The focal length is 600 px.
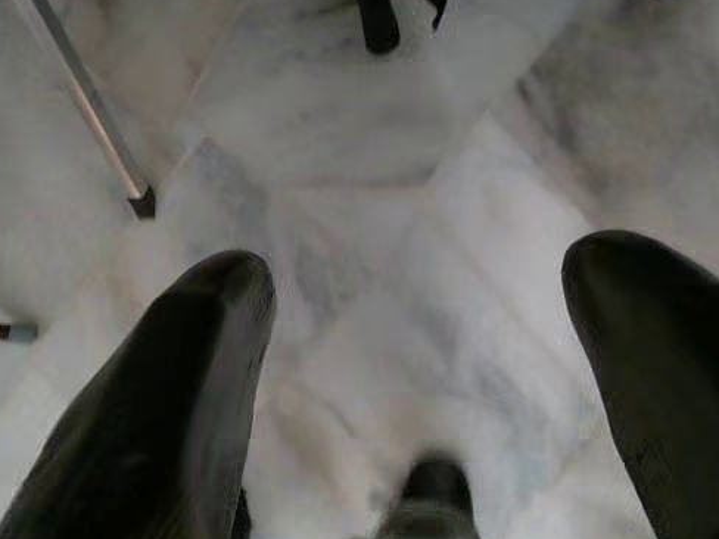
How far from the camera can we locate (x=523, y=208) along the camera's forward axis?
25.54 inches

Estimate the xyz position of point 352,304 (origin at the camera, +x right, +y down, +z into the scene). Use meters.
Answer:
(-0.008, 0.038, 0.664)

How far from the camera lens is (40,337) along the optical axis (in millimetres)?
717

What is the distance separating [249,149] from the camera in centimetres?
69.4

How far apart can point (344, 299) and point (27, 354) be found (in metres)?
0.397

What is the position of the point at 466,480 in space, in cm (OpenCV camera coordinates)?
(11.3, 22.4, 64.1)

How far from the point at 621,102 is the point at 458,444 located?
0.401 metres

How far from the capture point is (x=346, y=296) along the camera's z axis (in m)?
0.666

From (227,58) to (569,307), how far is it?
0.686 meters

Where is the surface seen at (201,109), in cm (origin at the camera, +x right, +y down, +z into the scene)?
(-18.9, -19.0, 70.8)

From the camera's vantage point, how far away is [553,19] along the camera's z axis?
65.6cm

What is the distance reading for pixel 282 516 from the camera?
0.660 meters

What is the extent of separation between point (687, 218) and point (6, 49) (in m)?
0.853

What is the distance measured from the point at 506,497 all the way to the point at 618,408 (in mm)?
598

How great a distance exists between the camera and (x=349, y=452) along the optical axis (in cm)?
65.4

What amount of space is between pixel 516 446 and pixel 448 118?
0.360 metres

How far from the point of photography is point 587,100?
64.7 centimetres

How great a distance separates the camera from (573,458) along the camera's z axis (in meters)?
0.625
